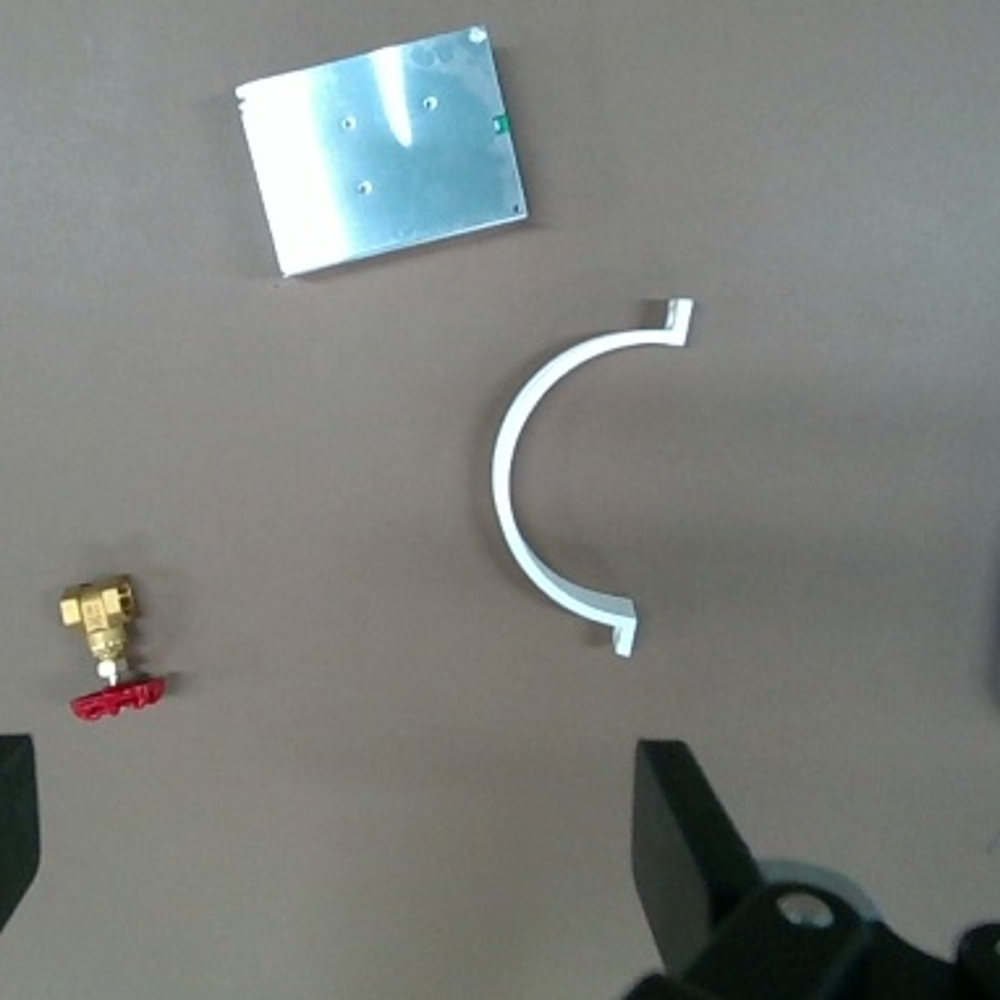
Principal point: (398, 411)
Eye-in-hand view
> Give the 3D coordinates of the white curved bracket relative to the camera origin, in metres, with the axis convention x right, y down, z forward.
0.107, 0.107, 0.566
